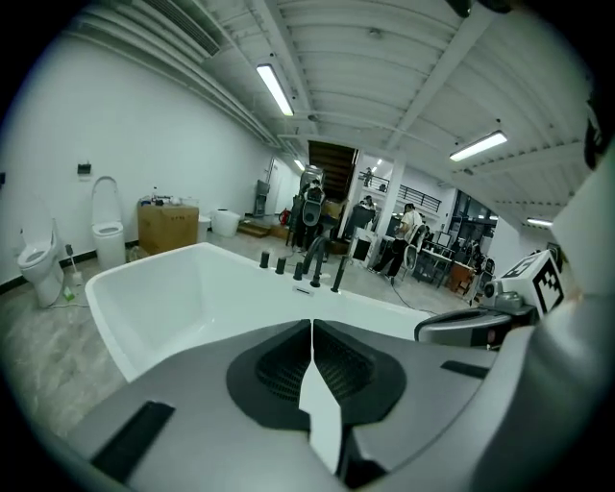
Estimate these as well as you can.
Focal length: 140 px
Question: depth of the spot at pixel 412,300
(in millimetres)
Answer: 2212 millimetres

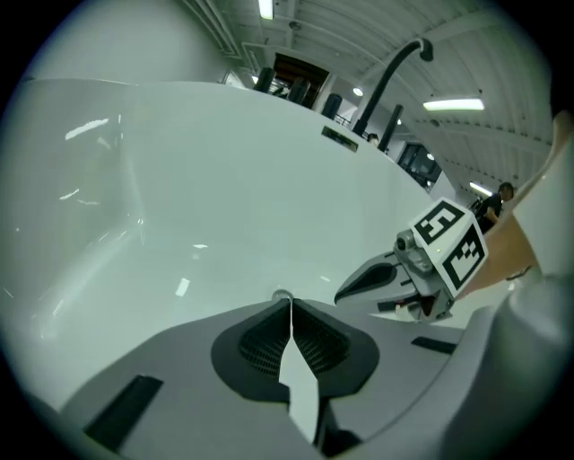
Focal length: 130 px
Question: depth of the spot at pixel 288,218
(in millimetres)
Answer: 387 millimetres

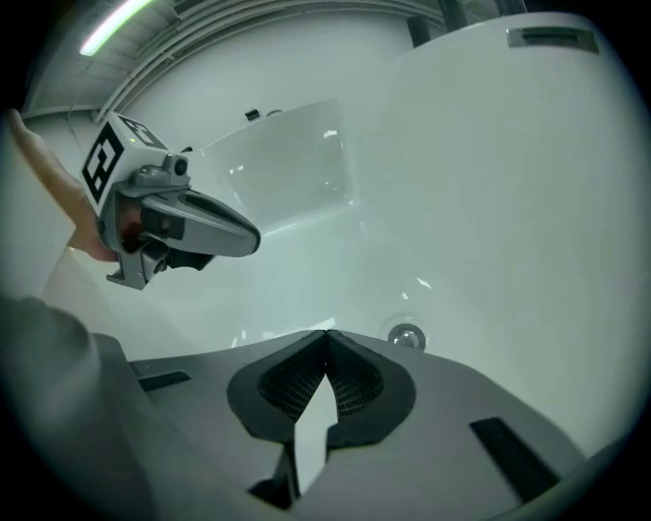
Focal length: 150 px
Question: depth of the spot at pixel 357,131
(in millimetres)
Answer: 439 millimetres

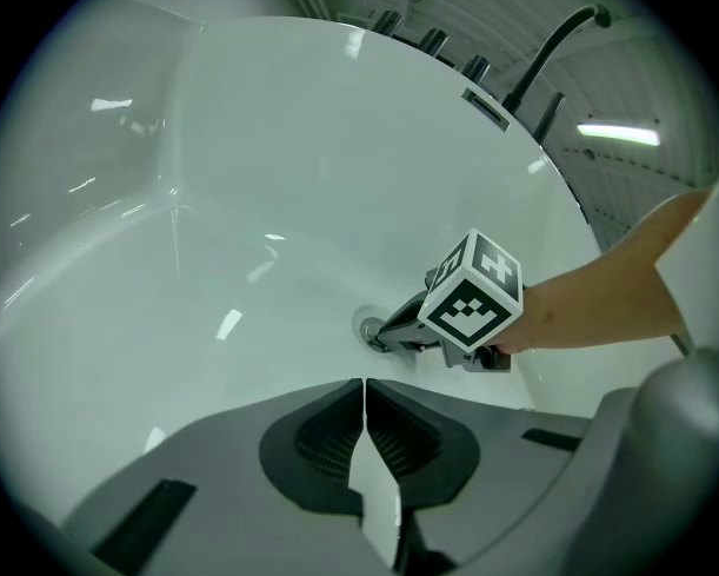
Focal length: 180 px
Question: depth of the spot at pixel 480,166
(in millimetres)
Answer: 326 millimetres

